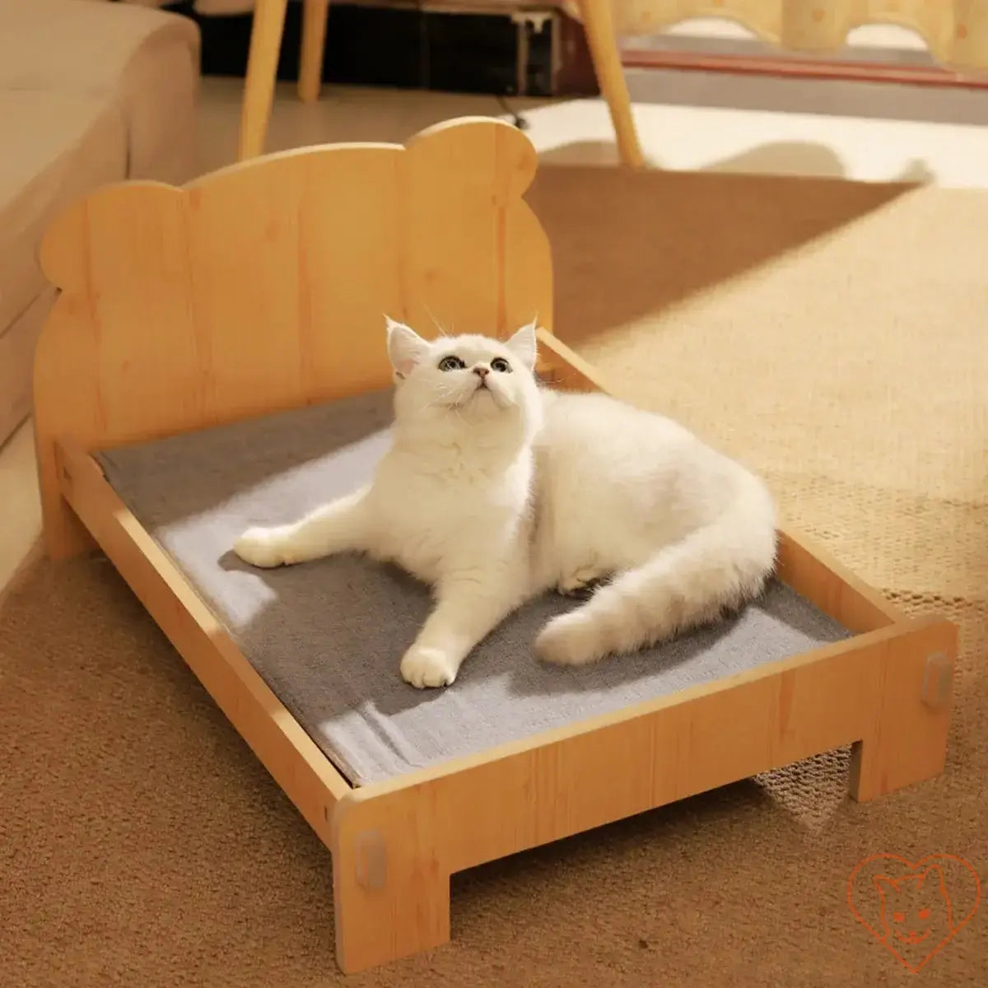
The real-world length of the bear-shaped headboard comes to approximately 41 cm.
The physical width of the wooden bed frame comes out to 38 cm.
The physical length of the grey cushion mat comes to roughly 54 cm.
